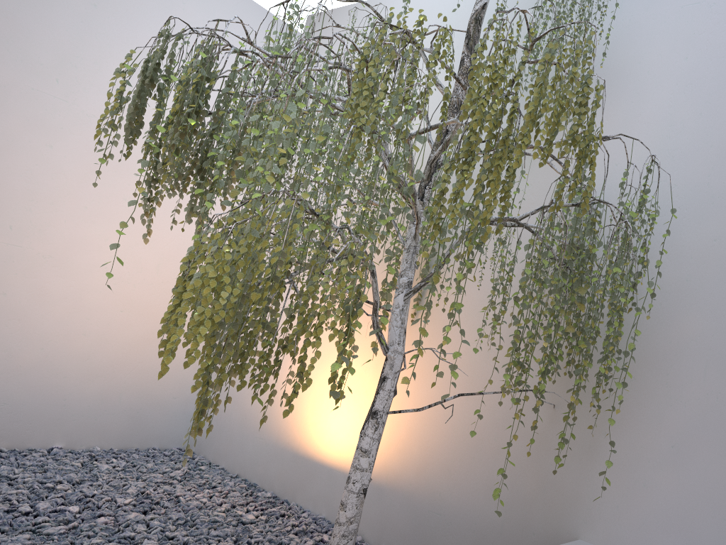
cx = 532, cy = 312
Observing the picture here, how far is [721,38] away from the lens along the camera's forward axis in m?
2.70

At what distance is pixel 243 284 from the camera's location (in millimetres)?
1563

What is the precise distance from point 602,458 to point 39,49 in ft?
12.6

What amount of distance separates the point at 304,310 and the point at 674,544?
1.67m

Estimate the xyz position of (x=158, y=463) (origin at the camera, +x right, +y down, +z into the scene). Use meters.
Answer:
(-2.38, 0.97, 3.84)

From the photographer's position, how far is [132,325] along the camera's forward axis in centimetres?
393

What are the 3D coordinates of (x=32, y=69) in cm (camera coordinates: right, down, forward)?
(-281, -136, 333)

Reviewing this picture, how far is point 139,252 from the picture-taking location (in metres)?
3.90

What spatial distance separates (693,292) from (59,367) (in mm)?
3737

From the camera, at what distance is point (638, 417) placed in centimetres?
255

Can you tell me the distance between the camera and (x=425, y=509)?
3055 mm

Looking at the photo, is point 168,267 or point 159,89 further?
point 168,267

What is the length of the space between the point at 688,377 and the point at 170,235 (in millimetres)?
3574

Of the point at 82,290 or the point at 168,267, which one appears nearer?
the point at 82,290

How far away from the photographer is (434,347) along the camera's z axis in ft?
10.6

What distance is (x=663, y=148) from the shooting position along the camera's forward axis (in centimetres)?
274

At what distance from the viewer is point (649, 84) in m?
2.85

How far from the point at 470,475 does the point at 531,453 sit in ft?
1.21

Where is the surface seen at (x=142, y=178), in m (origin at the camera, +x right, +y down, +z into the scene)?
(-2.53, -0.87, 3.85)

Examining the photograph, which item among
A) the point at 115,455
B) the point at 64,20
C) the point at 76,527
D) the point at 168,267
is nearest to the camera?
the point at 76,527

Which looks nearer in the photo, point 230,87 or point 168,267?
point 230,87

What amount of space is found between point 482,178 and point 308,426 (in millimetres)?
2487

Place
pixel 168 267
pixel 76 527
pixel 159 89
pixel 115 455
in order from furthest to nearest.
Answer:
pixel 168 267, pixel 115 455, pixel 76 527, pixel 159 89
